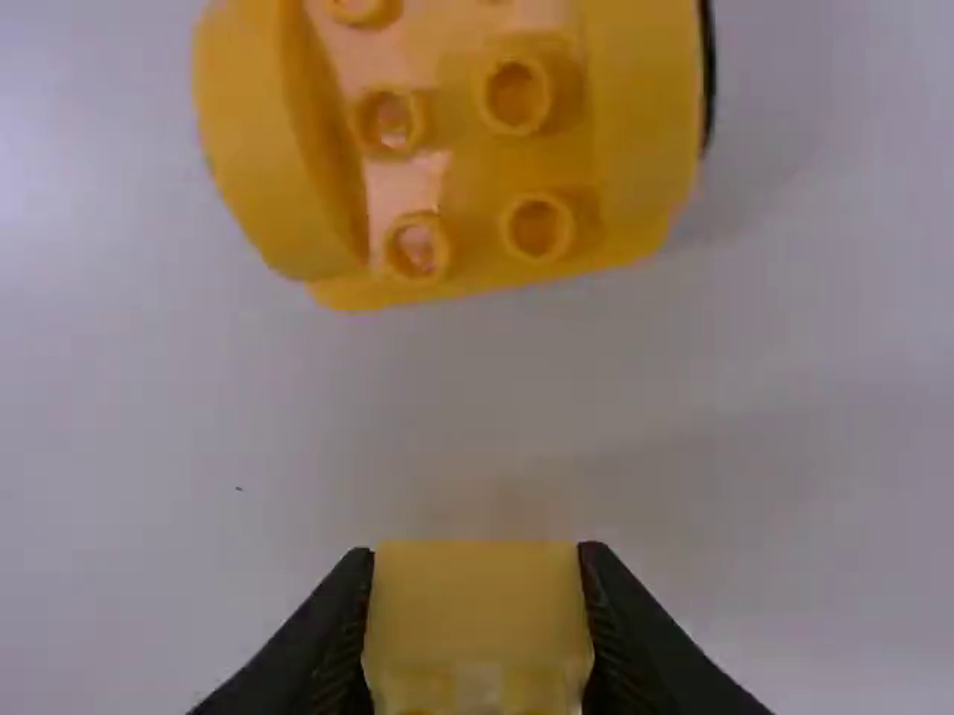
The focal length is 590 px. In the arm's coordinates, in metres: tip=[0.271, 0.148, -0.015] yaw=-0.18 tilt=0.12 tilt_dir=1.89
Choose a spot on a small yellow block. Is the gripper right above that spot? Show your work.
Small yellow block: at (477, 618)
Spot straight below the gripper: (483, 578)
Gap right in the picture: about 0.000 m
Gap up in the picture: about 0.004 m
Picture right, in the arm's axes = (cos(yaw), sin(yaw)) = (cos(-0.18), sin(-0.18)) = (0.984, -0.179)
Picture up, in the arm's axes = (-sin(yaw), cos(yaw)) = (0.179, 0.984)
Move = gap right * picture right + gap up * picture up = 0.000 * (0.984, -0.179) + 0.004 * (0.179, 0.984) = (0.001, 0.004) m
Goal = tip + move = (0.271, 0.148) + (0.001, 0.004) = (0.272, 0.152) m
Distance to move = sqrt(0.001^2 + 0.004^2) = 0.004 m
Lined up (within 0.02 m)? 0.004 < 0.02, so yes
